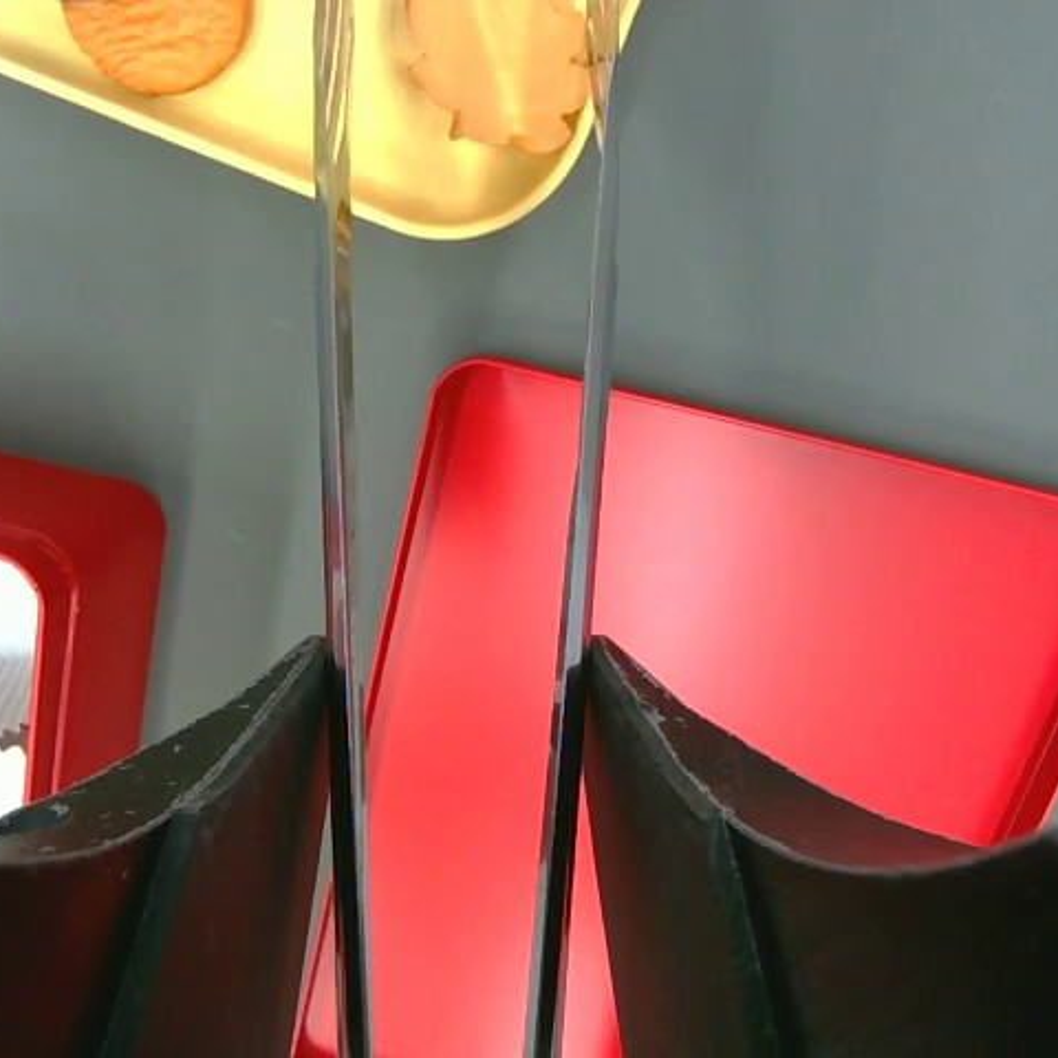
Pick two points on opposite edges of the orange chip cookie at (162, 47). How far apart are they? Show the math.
Actual size ≈ 3.6 cm
Edge pixels: (80, 47), (239, 47)
Apparent size = 239 - 80 = 159 px
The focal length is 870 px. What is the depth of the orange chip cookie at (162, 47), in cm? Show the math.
Distance = focal length × actual size / apparent size = 870 × 3.6 / 159 = 19.7 cm
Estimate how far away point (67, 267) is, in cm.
21.6
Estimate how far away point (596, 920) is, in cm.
26.5
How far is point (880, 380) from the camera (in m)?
0.221
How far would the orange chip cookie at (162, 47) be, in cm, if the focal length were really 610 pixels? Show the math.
Distance = focal length × actual size / apparent size = 610 × 3.6 / 159 = 13.8 cm
